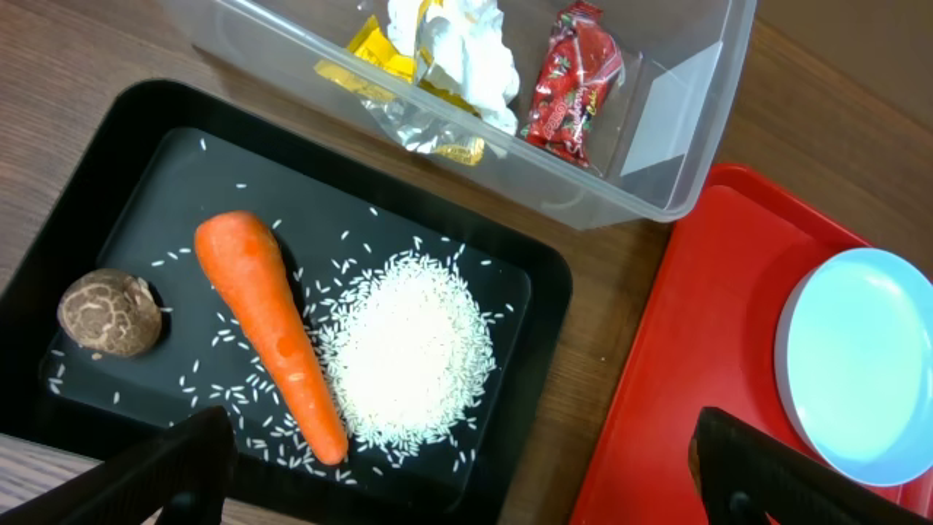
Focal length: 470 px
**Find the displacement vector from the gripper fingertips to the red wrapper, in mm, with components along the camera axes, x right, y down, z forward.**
(79, -168, 227)

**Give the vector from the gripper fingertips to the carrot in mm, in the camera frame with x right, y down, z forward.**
(-117, -40, 148)

